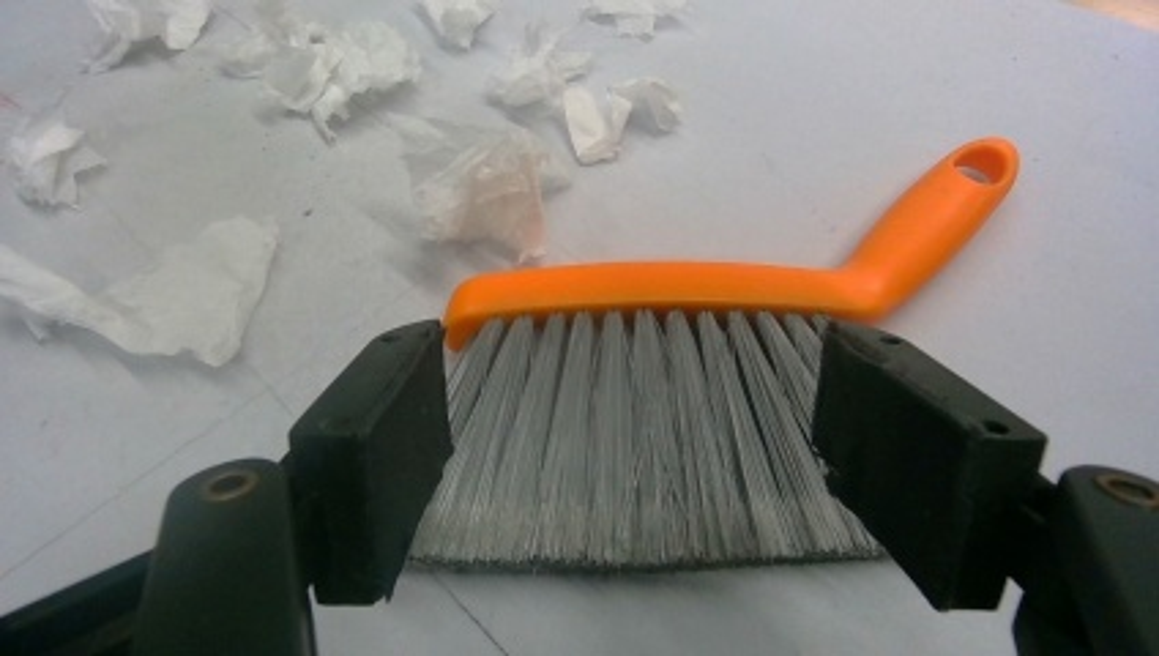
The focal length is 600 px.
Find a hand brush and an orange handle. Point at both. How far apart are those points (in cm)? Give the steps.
Hand brush: pixel (632, 463), depth ~ 12.0 cm
Orange handle: pixel (938, 211), depth ~ 18.5 cm
Difference across the image ~ 12.0 cm
Depth difference = 18.5 - 12.0 = 6.5 cm
Distance = sqrt(difference across the image**2 + depth difference**2) = sqrt(12.0**2 + 6.5**2) = 13.6 cm
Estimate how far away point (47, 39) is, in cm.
25.3
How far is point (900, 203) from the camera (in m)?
0.193
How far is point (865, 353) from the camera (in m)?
0.086
